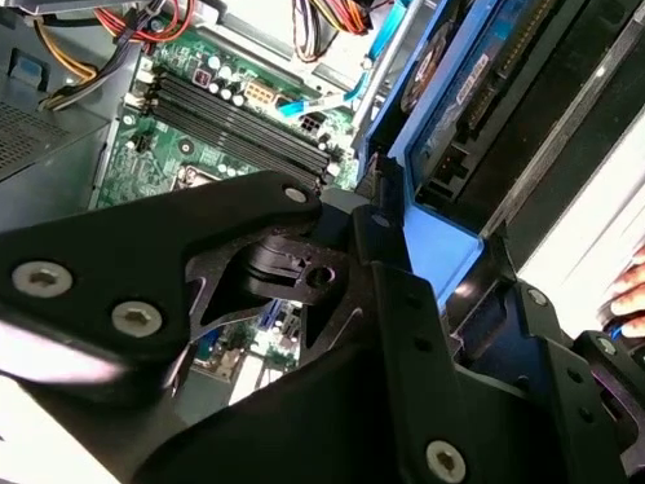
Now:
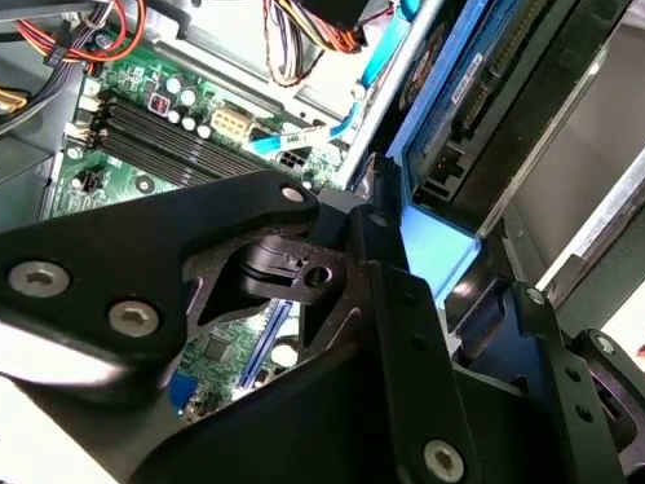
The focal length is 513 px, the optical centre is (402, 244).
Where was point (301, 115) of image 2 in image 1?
[317, 88]
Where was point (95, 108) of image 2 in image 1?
[150, 80]
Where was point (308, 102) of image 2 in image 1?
[323, 77]
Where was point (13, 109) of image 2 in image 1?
[84, 81]
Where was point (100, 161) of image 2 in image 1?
[149, 126]
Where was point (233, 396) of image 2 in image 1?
[255, 336]
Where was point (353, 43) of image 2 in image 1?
[362, 26]
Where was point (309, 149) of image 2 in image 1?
[325, 115]
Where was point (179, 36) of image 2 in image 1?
[218, 22]
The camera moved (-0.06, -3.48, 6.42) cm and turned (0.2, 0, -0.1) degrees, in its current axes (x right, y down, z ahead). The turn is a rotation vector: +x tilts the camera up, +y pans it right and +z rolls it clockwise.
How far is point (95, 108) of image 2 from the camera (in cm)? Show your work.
Same point in image 1: (150, 80)
Lens distortion: small
With the camera's turn undone = (150, 80) rotated by (-0.2, 0, 0.1) degrees = (151, 82)
Disparity in x = 151 − 95 = 56 px
Pixels from centre = 151 − 402 = -251 px
Depth = (focal length × move right − pixels from centre × move ahead) / disparity = (513 × (-0.06) − (-251) × 6.42) / 56 = (-30.78 − (-1611.42)) / 56 = 1580.64 / 56 = 28.2 cm
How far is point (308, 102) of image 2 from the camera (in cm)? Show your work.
Same point in image 1: (323, 77)
Lens distortion: small
With the camera's turn undone = (323, 77) rotated by (-0.2, 0, 0.1) degrees = (323, 79)
Disparity in y = 79 − 102 = -23 px
Pixels from centre = 79 − 244 = -165 px
Depth = (focal length × move down − pixels from centre × move ahead) / disparity = (513 × (-3.48) − (-165) × 6.42) / (-23) = (-1785.24 − (-1059.3)) / (-23) = -725.94 / (-23) = 31.6 cm
